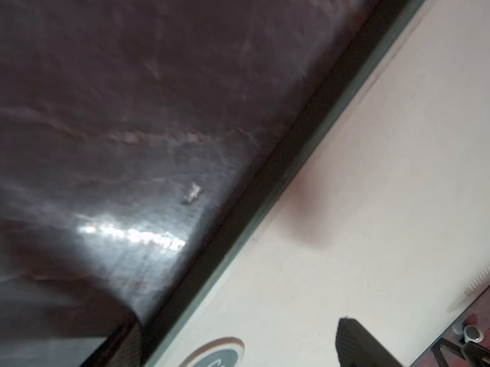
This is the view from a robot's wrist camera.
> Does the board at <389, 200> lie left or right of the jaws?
right
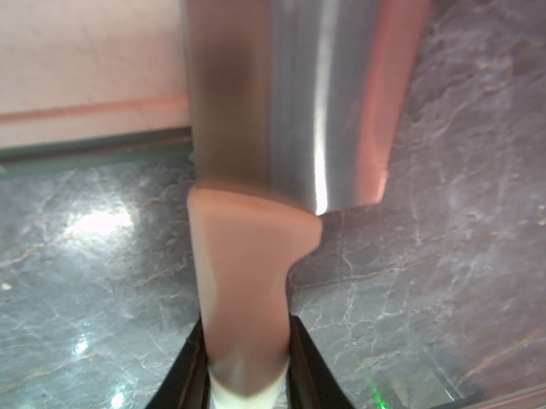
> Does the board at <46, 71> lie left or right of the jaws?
left
